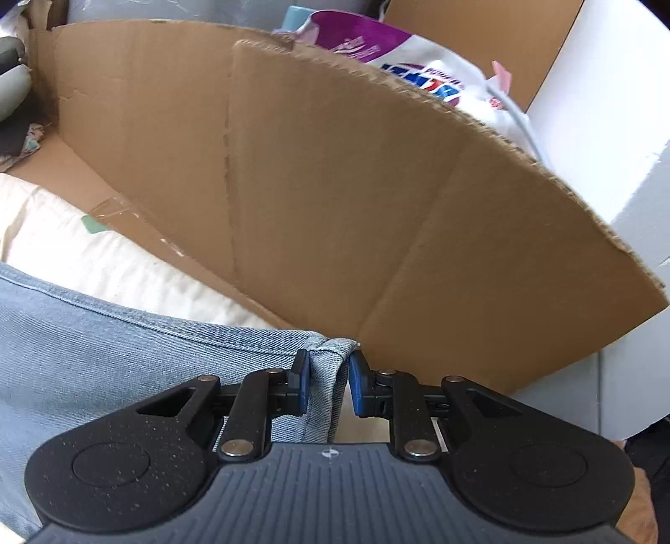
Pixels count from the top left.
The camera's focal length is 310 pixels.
Which of the spot at (494,419) and the spot at (293,384) is at the front, depth-wise?
the spot at (494,419)
Distance from the spot at (294,407) to the spot at (71,232)? A rough figure will do.
about 305 mm
Length of the straight line joining the spot at (327,376) and the spot at (215,353)? A rough figure will do.
about 60 mm
How far is it from the spot at (494,419) over to the spot at (101,210)? A rough figure will do.
about 369 mm
Would the spot at (294,407) be more than 200 mm from the camera in this shot?
no
The spot at (101,210) is how far from the camera? A rough figure will do.
about 259 mm
Give me the range from the camera to the spot at (327,376). A rough figure will do.
about 135 mm
